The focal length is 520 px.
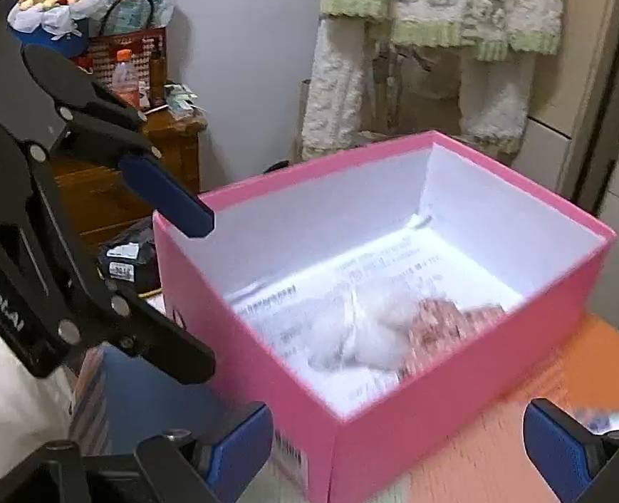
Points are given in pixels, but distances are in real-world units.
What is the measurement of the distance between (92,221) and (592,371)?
107.8 cm

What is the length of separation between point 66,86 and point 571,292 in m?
0.347

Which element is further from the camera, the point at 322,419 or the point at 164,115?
the point at 164,115

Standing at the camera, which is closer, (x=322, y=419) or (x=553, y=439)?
(x=553, y=439)

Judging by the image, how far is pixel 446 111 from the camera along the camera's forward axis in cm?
143.4

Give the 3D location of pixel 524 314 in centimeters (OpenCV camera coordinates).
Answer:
(13.0, 3.8, 30.2)

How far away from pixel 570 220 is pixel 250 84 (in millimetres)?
1349

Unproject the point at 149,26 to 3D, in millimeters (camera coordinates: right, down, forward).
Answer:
(-427, -575, 1239)

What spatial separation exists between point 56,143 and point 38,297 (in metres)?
0.081

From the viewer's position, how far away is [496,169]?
44.4 cm

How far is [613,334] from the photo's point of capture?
0.429 meters

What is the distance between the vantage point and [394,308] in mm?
369

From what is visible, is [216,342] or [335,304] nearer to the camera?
[216,342]

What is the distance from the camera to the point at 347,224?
485 mm

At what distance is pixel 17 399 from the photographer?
0.639 m

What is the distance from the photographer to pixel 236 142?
1673mm

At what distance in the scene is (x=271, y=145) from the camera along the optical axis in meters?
1.738

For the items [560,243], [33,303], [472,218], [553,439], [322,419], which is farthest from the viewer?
[472,218]

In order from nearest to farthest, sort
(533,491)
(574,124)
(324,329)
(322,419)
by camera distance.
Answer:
1. (322,419)
2. (533,491)
3. (324,329)
4. (574,124)

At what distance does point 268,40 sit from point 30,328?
1549mm

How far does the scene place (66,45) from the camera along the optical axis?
1073 millimetres

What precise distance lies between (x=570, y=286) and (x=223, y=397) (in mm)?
252

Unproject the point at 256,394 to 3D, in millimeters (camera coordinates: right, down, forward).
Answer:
(-30, 78, 285)
